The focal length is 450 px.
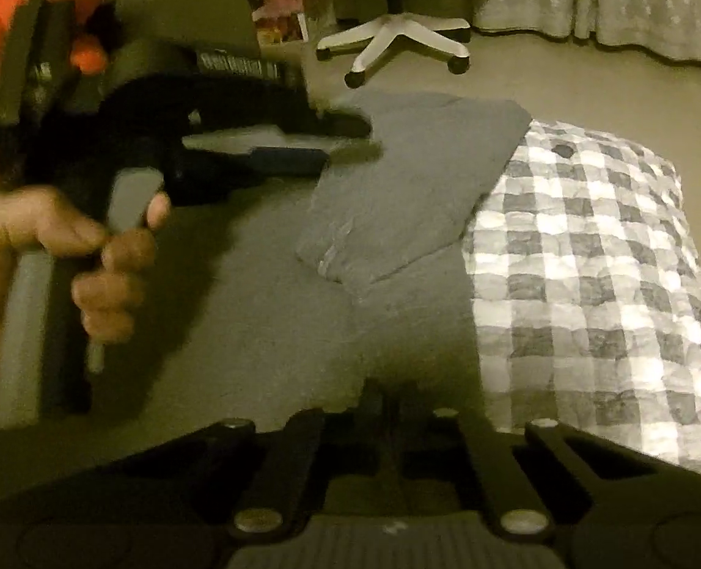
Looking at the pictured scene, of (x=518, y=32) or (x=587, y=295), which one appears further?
(x=518, y=32)

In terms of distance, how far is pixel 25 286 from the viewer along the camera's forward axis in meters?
0.14

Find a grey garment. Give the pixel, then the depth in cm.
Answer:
(407, 193), 23.7 cm

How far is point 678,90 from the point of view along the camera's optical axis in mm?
1069

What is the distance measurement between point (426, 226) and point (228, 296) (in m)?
0.10

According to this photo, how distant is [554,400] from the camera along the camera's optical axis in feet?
0.49

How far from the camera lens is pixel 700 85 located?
1083 mm

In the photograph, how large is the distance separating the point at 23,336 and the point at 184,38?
585 mm

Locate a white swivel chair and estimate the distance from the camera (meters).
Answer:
(401, 28), 1.274 meters

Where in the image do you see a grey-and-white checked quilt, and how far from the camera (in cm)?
[603,290], 18.0 cm

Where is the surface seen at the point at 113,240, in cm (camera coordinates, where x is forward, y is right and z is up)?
(15.3, -8.9, 1.6)

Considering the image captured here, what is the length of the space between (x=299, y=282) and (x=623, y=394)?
0.15 metres

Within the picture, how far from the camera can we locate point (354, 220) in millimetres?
229

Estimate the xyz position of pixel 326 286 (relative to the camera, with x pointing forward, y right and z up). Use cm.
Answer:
(20.6, -1.1, -0.1)

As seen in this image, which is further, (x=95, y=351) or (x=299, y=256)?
(x=299, y=256)

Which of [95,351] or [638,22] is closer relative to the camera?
[95,351]

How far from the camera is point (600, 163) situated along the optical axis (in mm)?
242

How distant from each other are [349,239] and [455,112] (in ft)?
0.44

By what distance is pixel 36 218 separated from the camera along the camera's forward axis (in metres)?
0.13

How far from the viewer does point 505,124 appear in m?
0.27
